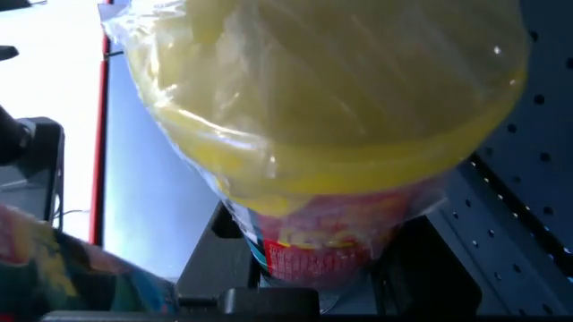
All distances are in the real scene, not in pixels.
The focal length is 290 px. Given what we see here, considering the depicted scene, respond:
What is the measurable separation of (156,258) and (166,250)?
0.43 inches

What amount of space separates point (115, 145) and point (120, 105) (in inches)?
2.55

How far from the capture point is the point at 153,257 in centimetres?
26.2

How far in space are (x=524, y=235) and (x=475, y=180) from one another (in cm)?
4.6

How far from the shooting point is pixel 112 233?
278mm

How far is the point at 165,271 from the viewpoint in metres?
0.254

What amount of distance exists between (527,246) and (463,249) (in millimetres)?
59

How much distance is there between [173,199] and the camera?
0.291m

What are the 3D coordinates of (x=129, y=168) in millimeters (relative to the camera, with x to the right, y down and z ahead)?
(-172, 10, 316)

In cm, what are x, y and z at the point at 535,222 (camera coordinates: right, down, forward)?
(16.0, 4.1, 18.7)

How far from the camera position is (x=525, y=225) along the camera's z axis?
0.190m

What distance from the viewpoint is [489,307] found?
226mm

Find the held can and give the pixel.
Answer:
(340, 116)

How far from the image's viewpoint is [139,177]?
1.013ft

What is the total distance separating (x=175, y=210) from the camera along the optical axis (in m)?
0.285

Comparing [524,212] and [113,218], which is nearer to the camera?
[524,212]
